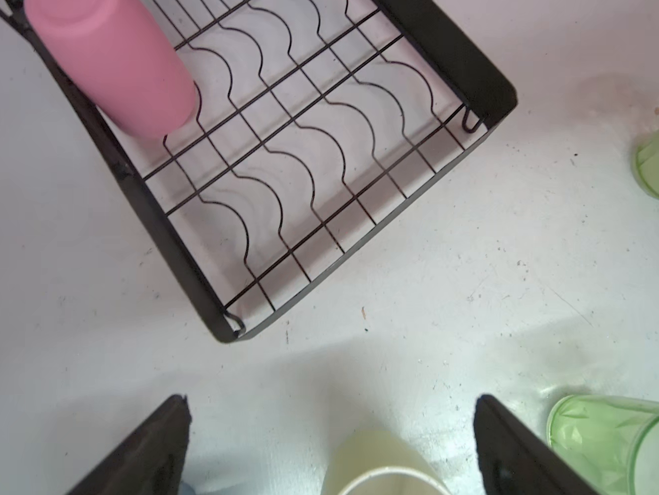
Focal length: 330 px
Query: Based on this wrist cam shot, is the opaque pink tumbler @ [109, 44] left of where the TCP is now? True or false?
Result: True
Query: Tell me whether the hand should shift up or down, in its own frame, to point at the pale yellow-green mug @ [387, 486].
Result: down
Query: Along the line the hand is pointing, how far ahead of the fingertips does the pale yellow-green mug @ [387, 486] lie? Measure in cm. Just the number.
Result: 8.6
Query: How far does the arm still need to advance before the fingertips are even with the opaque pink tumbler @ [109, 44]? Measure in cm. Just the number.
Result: 17.9
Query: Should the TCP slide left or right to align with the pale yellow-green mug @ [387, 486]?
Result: right
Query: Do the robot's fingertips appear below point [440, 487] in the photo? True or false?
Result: False
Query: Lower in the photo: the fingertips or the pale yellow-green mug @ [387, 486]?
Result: The pale yellow-green mug @ [387, 486]
